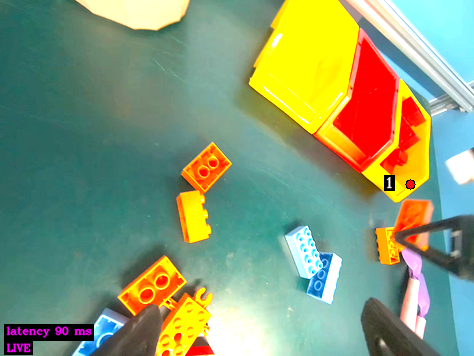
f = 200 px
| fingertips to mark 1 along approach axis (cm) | 28.6 |
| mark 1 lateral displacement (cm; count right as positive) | +29.8 |
